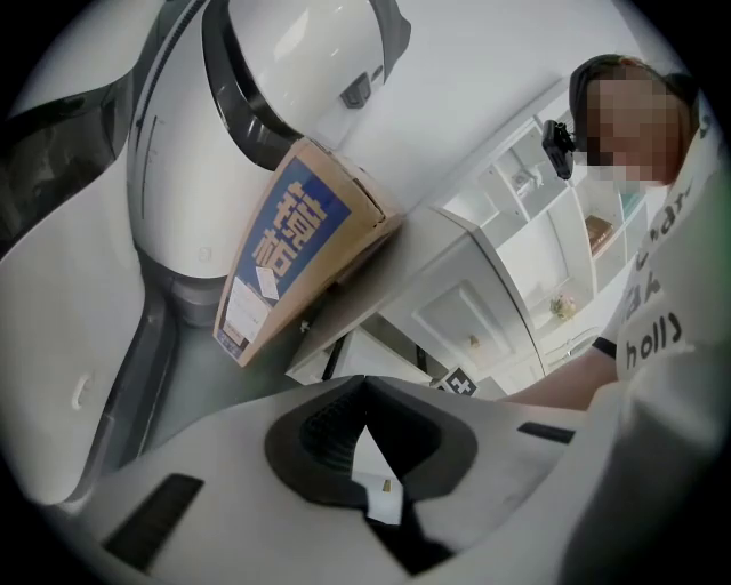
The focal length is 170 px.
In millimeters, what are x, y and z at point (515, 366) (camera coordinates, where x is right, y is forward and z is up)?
(424, 370, -204)

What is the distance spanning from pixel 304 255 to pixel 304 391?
196mm

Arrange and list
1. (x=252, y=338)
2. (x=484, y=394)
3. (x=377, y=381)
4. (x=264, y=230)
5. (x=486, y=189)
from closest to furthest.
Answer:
(x=377, y=381)
(x=264, y=230)
(x=252, y=338)
(x=484, y=394)
(x=486, y=189)

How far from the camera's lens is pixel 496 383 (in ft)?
1.395

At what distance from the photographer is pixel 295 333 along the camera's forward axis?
77.8cm

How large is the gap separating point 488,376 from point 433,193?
685 mm

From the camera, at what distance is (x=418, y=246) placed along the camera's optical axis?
376 millimetres

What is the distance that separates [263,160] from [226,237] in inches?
7.82

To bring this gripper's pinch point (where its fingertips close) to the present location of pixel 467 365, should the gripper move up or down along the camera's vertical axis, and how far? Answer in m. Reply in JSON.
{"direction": "down", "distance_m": 0.134}

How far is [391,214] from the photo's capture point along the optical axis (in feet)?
0.786

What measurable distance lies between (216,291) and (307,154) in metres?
0.489

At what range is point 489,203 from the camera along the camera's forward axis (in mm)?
650

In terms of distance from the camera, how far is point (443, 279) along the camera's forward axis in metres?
0.283

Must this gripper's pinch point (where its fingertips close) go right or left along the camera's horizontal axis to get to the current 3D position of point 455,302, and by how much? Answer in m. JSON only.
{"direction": "right", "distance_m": 0.163}

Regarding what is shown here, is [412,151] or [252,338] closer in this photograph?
[252,338]

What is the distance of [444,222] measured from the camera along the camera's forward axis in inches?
13.25

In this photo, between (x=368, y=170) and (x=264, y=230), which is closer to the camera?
(x=264, y=230)

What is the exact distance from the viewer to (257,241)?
249mm

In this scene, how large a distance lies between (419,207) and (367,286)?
426 millimetres

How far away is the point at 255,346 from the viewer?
416 mm

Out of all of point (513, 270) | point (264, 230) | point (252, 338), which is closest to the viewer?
point (264, 230)

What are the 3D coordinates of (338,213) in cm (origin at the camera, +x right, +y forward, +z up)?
(-3.0, 19.8, 9.7)

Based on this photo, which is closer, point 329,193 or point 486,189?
point 329,193

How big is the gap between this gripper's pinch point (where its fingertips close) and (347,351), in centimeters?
28.6

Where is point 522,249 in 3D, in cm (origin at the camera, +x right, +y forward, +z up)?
(85.4, 72.5, 23.4)

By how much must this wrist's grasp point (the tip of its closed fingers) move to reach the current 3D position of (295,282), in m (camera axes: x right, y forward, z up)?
(-0.118, 0.157, 0.070)

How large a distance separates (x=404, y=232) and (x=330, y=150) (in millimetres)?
435
